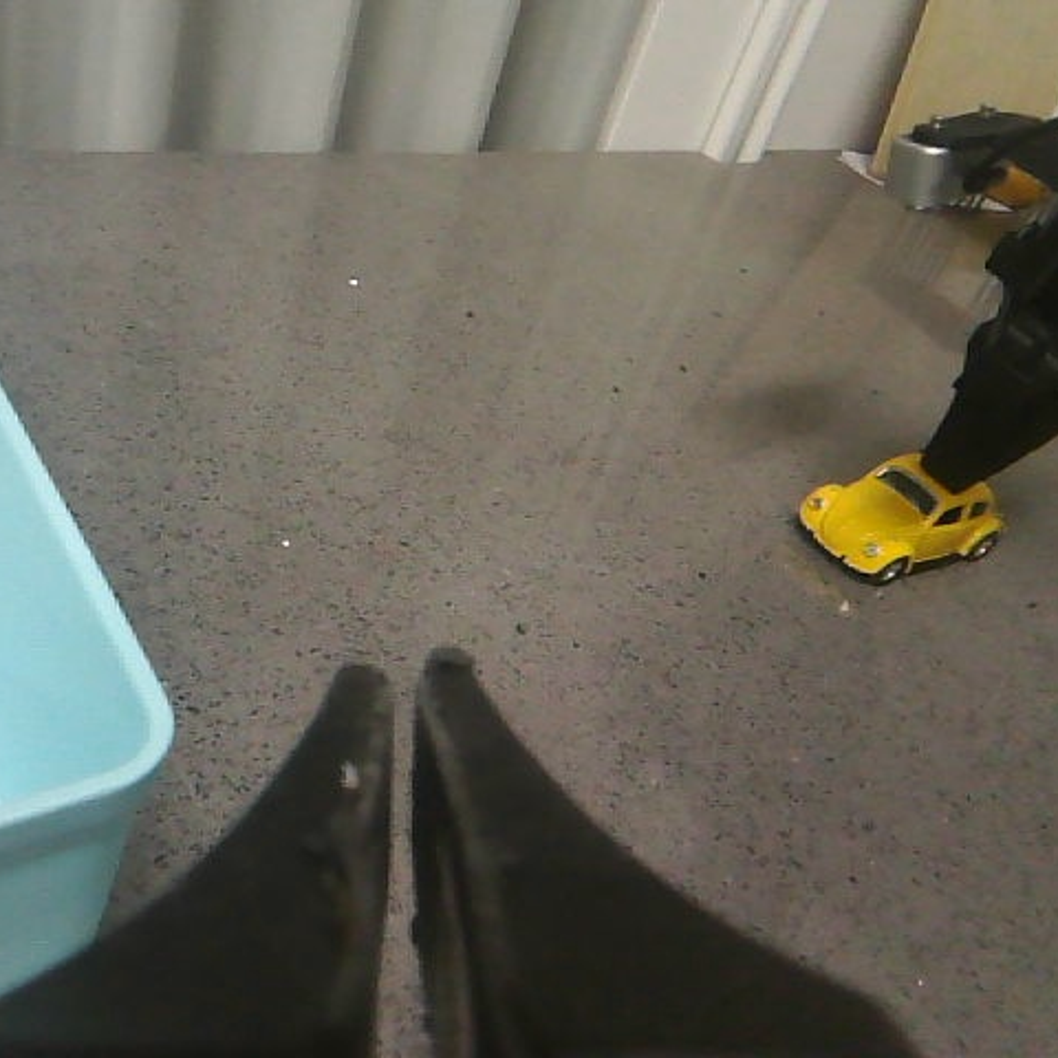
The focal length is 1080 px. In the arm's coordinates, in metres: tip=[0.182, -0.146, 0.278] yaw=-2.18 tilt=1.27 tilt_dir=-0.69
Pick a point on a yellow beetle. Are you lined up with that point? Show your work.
Yellow beetle: pixel (893, 519)
Going straight down, the gripper lands: below the picture
Gap right in the picture ≈ 0.254 m
Gap up in the picture ≈ 0.279 m
Picture right, in the arm's axes = (cos(yaw), sin(yaw)) = (cos(-2.18), sin(-2.18)) = (-0.572, -0.820)
Picture up, in the arm's axes = (-sin(yaw), cos(yaw)) = (0.820, -0.572)
Move = gap right × picture right + gap up × picture up = 0.254 × (-0.572, -0.820) + 0.279 × (0.820, -0.572) = (0.083, -0.368) m
Goal = tip + move = (0.182, -0.146) + (0.083, -0.368) = (0.265, -0.514) m
Length of the move = √(0.083² + (-0.368)²) = 0.377 m
Lined up (within 0.02 m)? 0.377 ≥ 0.02, so no
